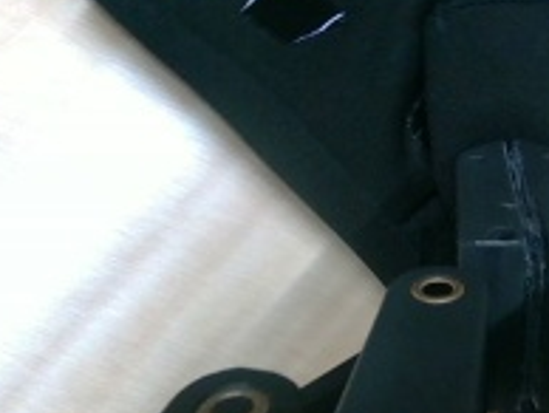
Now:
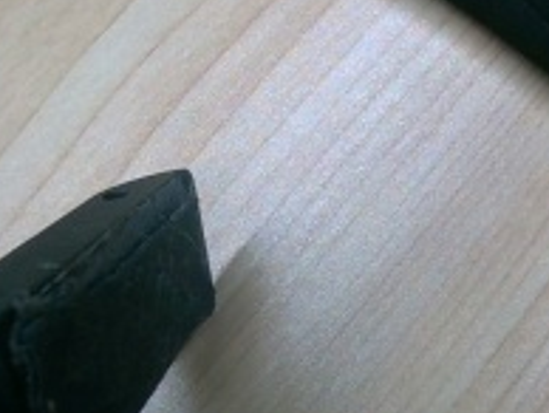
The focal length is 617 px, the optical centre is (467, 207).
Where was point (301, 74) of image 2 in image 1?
[196, 331]
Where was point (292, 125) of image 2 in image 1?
hidden
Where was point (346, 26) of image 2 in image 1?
[252, 270]
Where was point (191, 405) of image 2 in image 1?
out of view
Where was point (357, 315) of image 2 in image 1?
out of view
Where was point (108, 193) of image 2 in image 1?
on the gripper
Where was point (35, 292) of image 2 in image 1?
on the gripper
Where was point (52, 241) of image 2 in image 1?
on the gripper
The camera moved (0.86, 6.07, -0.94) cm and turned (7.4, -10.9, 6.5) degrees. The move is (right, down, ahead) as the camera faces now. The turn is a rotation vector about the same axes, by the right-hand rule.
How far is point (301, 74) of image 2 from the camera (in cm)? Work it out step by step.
In image 1: (196, 331)
Lens distortion: small
Without the rotation = (196, 331) rotated by (-7.4, 10.9, -6.5) degrees = (339, 429)
Disparity in y = 429 - 74 = 355 px
Pixels from centre = 429 - 207 = 222 px
Depth = (focal length × move down - pixels from centre × move ahead) / disparity = (617 × 6.07 - 222 × (-0.94)) / 355 = (3745.19 - (-208.68)) / 355 = 3953.87 / 355 = 11.1 cm
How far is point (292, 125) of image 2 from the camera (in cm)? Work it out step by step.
In image 1: hidden, so can't triangulate
Estimated depth ≈ 10.7 cm
